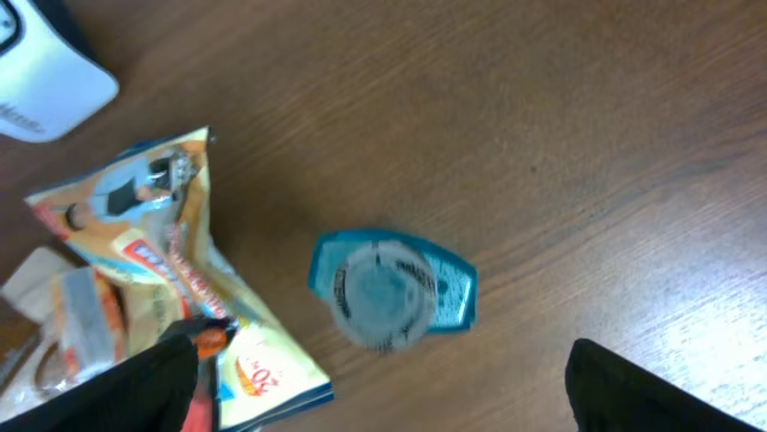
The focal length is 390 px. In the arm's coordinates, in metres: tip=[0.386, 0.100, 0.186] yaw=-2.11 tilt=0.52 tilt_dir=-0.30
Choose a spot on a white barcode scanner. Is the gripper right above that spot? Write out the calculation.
White barcode scanner: at (56, 85)
Where the gripper would land: (386, 343)
Error right in the picture ≈ -0.261 m
Error up in the picture ≈ 0.141 m
Picture right, in the arm's axes = (cos(yaw), sin(yaw)) = (cos(-2.11), sin(-2.11)) = (-0.513, -0.858)
Picture up, in the arm's axes = (-sin(yaw), cos(yaw)) = (0.858, -0.513)
Move = error right × picture right + error up × picture up = -0.261 × (-0.513, -0.858) + 0.141 × (0.858, -0.513) = (0.255, 0.152) m
Target = tip + move = (0.386, 0.100) + (0.255, 0.152) = (0.641, 0.252) m
Length of the move = √(0.255² + 0.152²) = 0.297 m
Lined up (within 0.02 m)? 0.297 ≥ 0.02, so no
